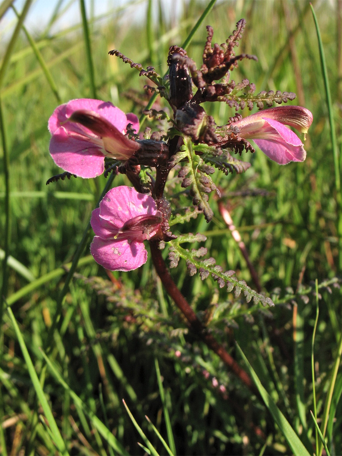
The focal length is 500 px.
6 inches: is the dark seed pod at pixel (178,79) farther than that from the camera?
no
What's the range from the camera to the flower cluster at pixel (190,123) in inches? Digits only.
4.0
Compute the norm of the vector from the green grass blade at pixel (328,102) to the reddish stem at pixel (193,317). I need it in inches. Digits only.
3.0
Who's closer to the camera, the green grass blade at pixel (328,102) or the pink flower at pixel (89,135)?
pink flower
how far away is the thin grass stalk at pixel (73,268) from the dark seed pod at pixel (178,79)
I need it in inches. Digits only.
2.2
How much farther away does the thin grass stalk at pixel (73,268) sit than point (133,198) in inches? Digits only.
0.9
